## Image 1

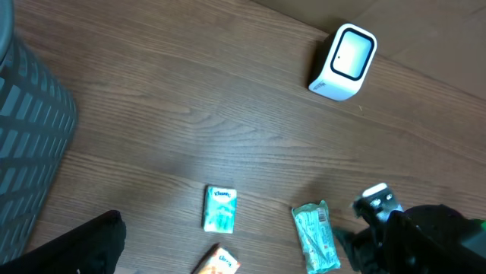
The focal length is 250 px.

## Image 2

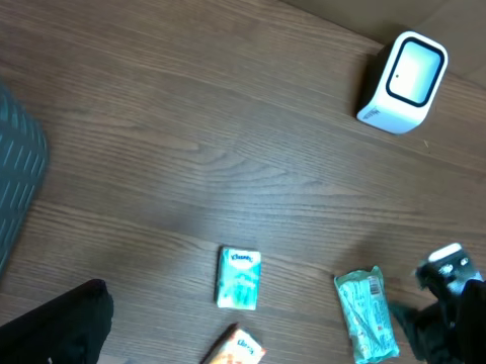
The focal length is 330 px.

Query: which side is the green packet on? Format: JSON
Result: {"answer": "right"}
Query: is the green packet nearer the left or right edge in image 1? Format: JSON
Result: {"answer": "right"}
